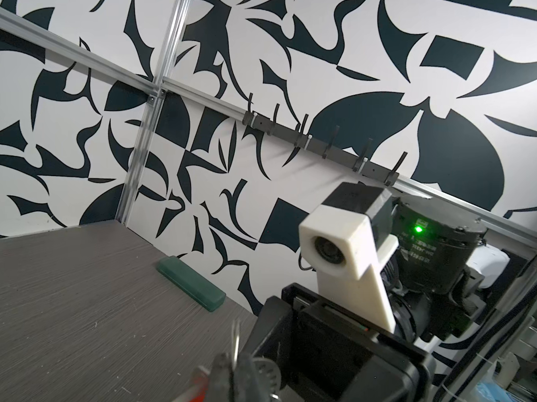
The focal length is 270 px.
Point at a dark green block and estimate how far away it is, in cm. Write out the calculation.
Position in the image: (211, 297)
Endpoints: (162, 259), (220, 305)
Span in pixels = sqrt((220 - 162)**2 + (305 - 259)**2) = 74 px
Actual span ~ 20.0 cm
Distance from the camera = focal length * actual span / span in pixels = 270 * 20.0 / 74 = 73.0 cm
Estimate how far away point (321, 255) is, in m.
0.149
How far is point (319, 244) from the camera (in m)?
0.147
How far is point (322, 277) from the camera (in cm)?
18.4
